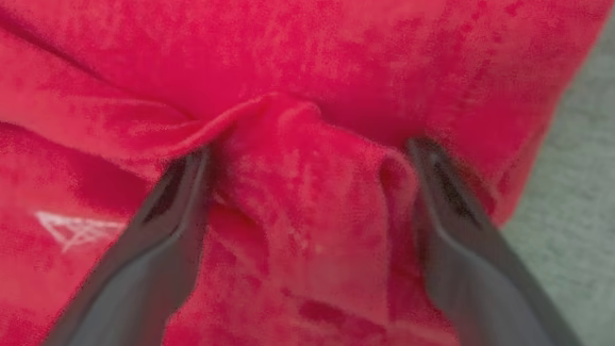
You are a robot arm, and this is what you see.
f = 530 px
| viewer distance to the point at column 458, row 103 | 3.7 inches |
| viewer distance to the point at column 36, row 244 | 4.4 inches |
| viewer distance to the point at column 544, row 116 | 3.7 inches |
| viewer distance to the point at column 213, row 328 | 4.3 inches |
| viewer distance to the point at column 334, row 175 | 3.6 inches |
